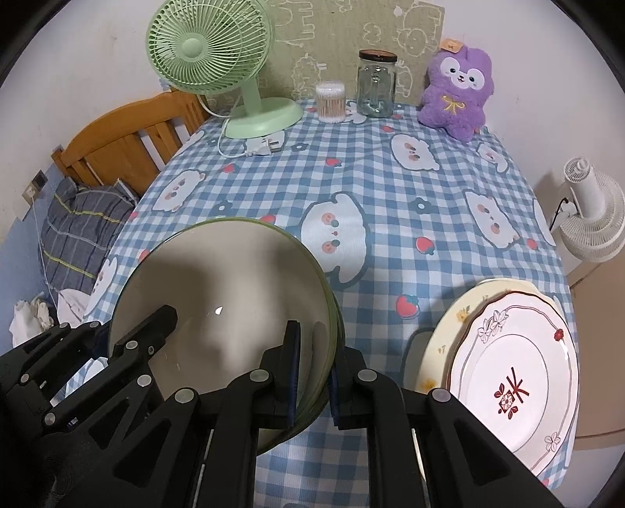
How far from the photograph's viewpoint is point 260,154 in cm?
35.6

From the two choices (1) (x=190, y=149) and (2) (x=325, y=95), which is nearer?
(2) (x=325, y=95)

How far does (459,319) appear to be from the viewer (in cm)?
15.9

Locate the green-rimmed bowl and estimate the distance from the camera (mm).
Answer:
(219, 296), 149 mm

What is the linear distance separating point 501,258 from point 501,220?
0.070 m

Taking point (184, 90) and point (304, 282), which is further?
point (184, 90)

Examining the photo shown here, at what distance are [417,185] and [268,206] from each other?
0.206 meters

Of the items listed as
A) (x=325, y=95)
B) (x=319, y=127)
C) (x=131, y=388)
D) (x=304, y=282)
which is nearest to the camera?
(x=131, y=388)

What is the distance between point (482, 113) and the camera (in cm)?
30.3

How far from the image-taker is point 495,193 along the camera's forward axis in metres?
0.285

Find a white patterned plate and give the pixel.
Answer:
(512,375)

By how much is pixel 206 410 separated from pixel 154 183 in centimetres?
44.3

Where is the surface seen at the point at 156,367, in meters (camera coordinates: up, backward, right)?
(-0.061, -0.117, -0.095)

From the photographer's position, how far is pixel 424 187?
29.4 centimetres

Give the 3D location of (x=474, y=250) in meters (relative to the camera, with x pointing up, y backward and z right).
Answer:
(0.021, -0.235, 0.191)

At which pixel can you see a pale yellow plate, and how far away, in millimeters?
(453, 324), 157 millimeters

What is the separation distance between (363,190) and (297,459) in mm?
304

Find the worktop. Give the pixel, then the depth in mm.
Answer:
[390, 187], 296 mm

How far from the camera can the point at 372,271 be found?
0.237m

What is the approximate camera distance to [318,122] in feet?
1.317

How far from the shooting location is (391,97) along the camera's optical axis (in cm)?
35.5
